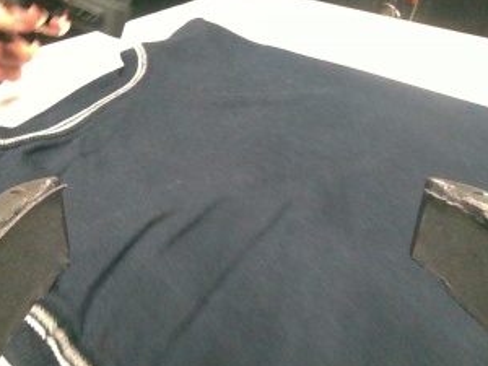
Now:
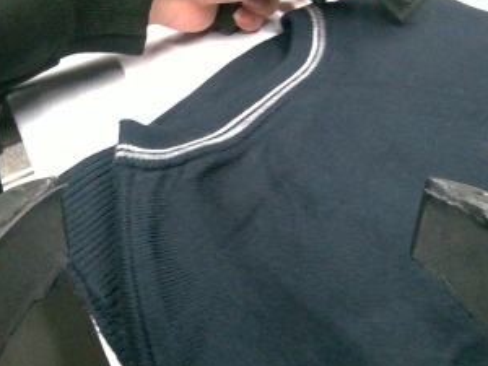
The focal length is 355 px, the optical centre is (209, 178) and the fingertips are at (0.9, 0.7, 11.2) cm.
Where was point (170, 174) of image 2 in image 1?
[6, 153]
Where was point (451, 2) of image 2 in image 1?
[236, 37]
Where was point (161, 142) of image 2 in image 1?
[3, 134]
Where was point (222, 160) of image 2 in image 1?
[48, 144]
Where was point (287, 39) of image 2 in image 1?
[122, 68]
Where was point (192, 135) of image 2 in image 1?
[29, 130]
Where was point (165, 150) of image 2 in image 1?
[5, 139]
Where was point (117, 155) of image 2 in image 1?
out of view
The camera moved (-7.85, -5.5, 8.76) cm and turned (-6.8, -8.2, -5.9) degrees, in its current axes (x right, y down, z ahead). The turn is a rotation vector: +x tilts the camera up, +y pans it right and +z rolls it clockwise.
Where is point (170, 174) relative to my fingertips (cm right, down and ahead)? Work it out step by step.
In image 1: (6, 153)
Lens distortion: small
Without the rotation = (6, 153) rotated by (6.8, 8.2, 5.9) degrees = (71, 96)
Shift in x = 71 − 170 = -99 px
Pixels from centre = 71 − 209 = -138 px
Depth = (focal length × move right − pixels from centre × move ahead) ÷ shift = (355 × (-7.85) − (-138) × 8.76) ÷ (-99) = (-2786.75 − (-1208.88)) ÷ (-99) = -1577.87 ÷ (-99) = 15.9 cm
Right of the camera = (x − centre x) × depth ÷ focal length = (170 − 209) × 15.9 ÷ 355 = -1.7 cm
Down from the camera = (y − centre y) × depth ÷ focal length = (174 − 178) × 15.9 ÷ 355 = -0.2 cm
From the fingertips = (right, down, depth) − fingertips = (-1.7, -0.2, 15.9) − (0.9, 0.7, 11.2) = (-2.6, -0.9, 4.7) cm
Would closing now pinch that exact spot? no
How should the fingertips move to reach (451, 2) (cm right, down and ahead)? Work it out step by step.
In image 1: (236, 37)
Lens distortion: small
Without the rotation = (236, 37) rotated by (6.8, 8.2, 5.9) degrees = (309, -12)
Shift in x = 309 − 451 = -142 px
Pixels from centre = 309 − 209 = 100 px
Depth = (focal length × move right − pixels from centre × move ahead) ÷ shift = (355 × (-7.85) − 100 × 8.76) ÷ (-142) = (-2786.75 − 876) ÷ (-142) = -3662.75 ÷ (-142) = 25.8 cm
Right of the camera ≈ 17.8 cm
Down from the camera ≈ -13.0 cm
From the fingertips = (right, down, depth) − fingertips = (17.8, -13.0, 25.8) − (0.9, 0.7, 11.2) = (16.9, -13.7, 14.6) cm
Would closing now pinch that exact spot? no
